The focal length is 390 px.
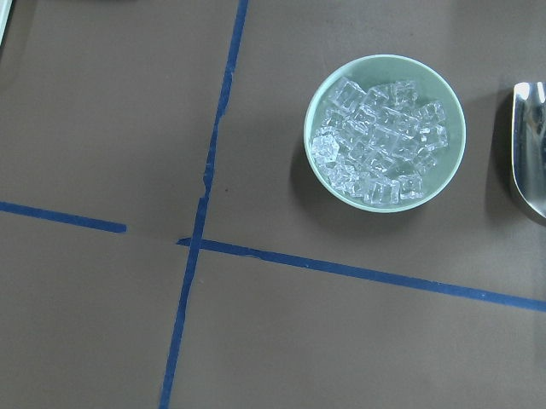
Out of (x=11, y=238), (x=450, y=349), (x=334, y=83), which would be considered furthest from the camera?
(x=11, y=238)

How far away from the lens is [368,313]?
0.382m

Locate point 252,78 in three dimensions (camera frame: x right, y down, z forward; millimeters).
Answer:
(-22, -126, 399)

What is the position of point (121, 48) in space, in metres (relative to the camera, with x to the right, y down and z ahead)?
(-0.158, -0.160, 0.408)

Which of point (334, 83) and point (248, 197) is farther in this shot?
point (248, 197)

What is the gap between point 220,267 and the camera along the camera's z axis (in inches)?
15.39

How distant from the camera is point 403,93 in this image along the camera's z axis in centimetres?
35.6

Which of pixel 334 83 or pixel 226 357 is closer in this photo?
pixel 334 83

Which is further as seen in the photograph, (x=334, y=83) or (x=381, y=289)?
(x=381, y=289)

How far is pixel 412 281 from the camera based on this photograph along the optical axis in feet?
1.251

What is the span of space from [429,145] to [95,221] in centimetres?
33.1

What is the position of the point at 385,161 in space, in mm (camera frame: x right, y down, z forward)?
(100, -38, 354)

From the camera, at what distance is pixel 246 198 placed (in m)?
0.393

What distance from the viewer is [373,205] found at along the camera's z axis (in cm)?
34.5

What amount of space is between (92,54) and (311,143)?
0.251m

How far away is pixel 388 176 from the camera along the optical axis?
13.87 inches

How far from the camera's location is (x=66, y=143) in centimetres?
40.5

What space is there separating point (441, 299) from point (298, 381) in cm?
15.9

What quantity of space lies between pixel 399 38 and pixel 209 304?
32.6 centimetres

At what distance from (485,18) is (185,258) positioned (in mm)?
383

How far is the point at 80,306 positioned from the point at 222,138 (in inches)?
8.69

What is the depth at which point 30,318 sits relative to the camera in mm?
397

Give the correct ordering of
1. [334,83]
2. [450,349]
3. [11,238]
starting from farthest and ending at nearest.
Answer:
[11,238], [450,349], [334,83]
